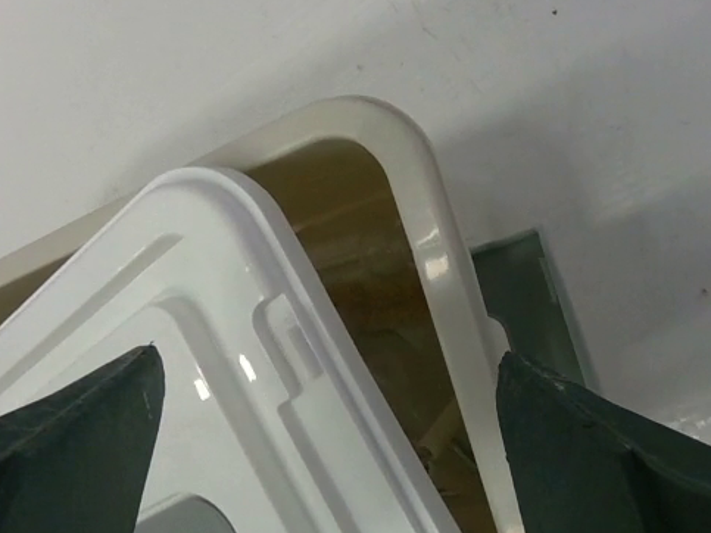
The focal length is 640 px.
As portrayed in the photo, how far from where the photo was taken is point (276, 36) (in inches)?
14.22

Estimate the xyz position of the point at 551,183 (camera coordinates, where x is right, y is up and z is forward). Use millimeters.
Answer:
(92, 39, 303)

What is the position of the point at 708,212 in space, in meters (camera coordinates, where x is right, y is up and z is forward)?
(0.150, 0.023, 0.274)

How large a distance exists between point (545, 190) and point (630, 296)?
62 mm

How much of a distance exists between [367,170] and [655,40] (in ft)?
0.469

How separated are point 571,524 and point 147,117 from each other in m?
0.377

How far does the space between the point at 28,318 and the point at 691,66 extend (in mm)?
284

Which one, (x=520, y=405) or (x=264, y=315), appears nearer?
(x=520, y=405)

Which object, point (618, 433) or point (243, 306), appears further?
point (243, 306)

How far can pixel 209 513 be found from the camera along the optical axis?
20.3 cm

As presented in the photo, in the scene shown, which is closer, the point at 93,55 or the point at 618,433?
the point at 618,433

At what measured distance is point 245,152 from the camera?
0.205 m

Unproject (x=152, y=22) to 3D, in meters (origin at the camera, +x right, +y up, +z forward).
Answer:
(-0.127, 0.153, 0.400)

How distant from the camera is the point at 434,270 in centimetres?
17.9

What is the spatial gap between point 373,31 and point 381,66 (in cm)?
1.9

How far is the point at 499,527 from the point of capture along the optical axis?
0.176 meters

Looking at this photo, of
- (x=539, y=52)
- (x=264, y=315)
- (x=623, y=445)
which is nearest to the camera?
(x=623, y=445)

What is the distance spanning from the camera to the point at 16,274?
261 mm

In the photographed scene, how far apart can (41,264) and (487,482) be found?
0.190m

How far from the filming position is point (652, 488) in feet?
0.250

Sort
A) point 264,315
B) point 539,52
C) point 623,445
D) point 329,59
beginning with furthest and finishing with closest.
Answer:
point 329,59 → point 539,52 → point 264,315 → point 623,445

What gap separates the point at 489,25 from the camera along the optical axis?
0.308 meters

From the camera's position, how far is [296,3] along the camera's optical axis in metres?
0.353
